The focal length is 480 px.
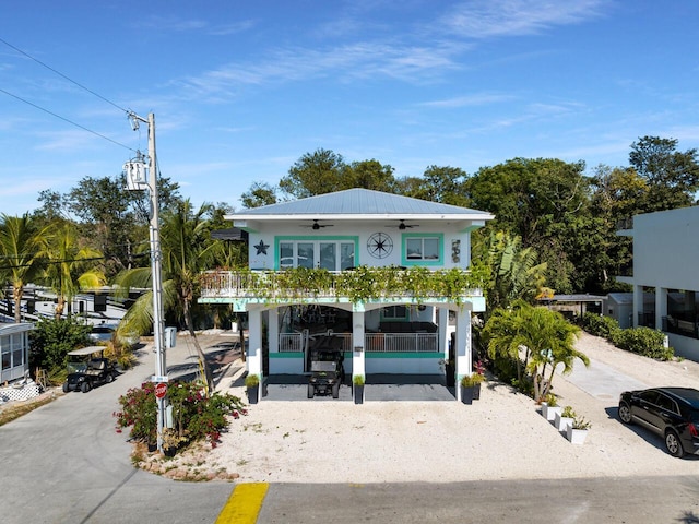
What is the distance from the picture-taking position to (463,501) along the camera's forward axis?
10.0 metres

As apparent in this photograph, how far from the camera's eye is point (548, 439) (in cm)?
1328

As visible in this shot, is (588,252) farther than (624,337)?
Yes

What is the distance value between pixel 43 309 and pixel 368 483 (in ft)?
102

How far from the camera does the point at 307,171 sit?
4550cm

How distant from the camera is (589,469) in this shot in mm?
11461

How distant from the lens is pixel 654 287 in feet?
92.0

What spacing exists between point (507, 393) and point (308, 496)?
9.68 meters

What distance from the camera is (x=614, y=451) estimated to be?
41.1 ft

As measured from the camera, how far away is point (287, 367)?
64.9 feet

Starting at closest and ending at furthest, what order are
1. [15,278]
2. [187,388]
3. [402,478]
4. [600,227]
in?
1. [402,478]
2. [187,388]
3. [15,278]
4. [600,227]

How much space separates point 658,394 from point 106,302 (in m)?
32.1

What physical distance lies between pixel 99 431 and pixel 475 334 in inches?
600

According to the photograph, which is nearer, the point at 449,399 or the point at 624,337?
the point at 449,399

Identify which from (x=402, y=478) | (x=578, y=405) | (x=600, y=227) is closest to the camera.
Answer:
(x=402, y=478)

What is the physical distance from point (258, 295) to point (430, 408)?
6.79 metres

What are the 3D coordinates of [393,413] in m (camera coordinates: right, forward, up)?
(1.41, 15.44, -4.83)

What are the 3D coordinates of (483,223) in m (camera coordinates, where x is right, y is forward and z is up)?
(4.87, 17.58, 1.41)

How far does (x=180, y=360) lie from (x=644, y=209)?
37.2 metres

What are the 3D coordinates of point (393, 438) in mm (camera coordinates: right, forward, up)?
(1233, 13469, -4918)

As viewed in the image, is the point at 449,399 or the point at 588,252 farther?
the point at 588,252

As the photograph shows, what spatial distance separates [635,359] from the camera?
2336 centimetres

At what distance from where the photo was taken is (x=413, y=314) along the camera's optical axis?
2128 cm
